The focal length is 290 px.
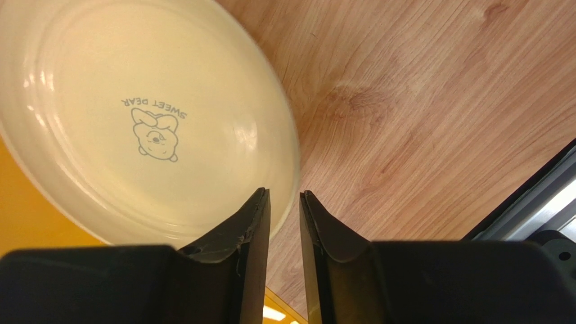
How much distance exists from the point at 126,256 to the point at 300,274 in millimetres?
211

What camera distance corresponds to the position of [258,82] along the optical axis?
0.598ft

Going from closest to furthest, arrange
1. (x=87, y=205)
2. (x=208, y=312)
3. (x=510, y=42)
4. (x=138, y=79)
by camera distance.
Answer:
(x=208, y=312) → (x=510, y=42) → (x=138, y=79) → (x=87, y=205)

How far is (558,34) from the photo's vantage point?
15.3cm

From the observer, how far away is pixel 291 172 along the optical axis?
0.654 feet

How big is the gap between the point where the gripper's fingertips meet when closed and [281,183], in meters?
0.052

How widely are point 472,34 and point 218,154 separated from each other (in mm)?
168

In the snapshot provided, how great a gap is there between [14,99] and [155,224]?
0.127 metres

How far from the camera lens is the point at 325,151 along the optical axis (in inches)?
7.66

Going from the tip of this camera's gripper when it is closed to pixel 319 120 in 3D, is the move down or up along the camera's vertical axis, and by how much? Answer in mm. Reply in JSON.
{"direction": "up", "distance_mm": 43}

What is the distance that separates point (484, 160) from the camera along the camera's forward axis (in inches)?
7.03

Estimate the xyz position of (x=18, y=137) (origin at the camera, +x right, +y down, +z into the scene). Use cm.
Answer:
(-18.6, -1.6, 20.0)

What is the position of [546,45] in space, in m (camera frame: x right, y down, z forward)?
(0.142, -0.062, 0.155)

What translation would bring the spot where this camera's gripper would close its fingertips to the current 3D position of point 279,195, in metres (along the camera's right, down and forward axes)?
(-0.003, 0.007, 0.054)

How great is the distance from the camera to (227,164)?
0.201 metres

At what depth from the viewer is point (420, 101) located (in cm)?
17.5

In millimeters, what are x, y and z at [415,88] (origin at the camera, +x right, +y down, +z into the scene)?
(79, -44, 173)

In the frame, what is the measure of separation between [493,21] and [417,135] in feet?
0.236

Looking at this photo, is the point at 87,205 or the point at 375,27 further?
the point at 87,205

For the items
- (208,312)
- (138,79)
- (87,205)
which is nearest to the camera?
(208,312)

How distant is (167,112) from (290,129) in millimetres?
83

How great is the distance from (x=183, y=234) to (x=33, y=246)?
0.513 ft

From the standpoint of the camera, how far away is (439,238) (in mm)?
200

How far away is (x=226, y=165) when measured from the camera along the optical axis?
202 millimetres

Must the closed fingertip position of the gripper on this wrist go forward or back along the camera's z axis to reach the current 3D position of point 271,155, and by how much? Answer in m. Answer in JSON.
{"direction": "forward", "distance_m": 0.047}

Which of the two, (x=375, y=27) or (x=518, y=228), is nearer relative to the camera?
(x=375, y=27)
